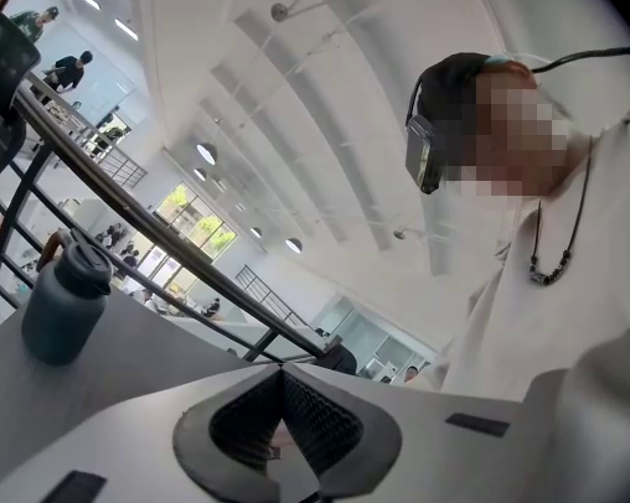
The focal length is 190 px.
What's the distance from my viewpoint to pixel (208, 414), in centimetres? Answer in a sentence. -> Pixel (208, 414) is at a depth of 4.8 cm.
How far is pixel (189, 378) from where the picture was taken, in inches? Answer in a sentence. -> From the lens, pixel (189, 378) is about 16.2 in away.
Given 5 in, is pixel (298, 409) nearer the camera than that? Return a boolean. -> True
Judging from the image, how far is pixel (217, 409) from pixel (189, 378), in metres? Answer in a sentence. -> A string stretched from pixel (217, 409) to pixel (189, 378) would measure 0.589 m.
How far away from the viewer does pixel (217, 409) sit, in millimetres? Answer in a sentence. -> Pixel (217, 409) lies at roughly 52 mm from the camera.
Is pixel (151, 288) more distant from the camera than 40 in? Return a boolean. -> False
